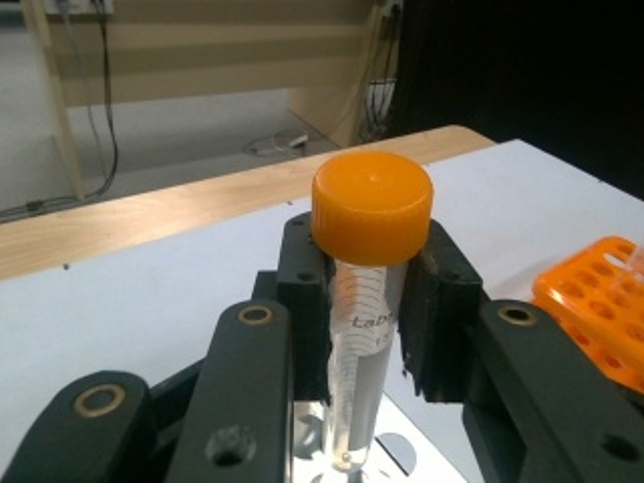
What distance is pixel x=33, y=119 from the camera at (centimetres)? -> 199 cm
Range to pixel x=288, y=85 (centimetres)? -> 176 cm
Find the distance between pixel x=397, y=23 and the camera. Report lengths in centimetres. -> 177 cm
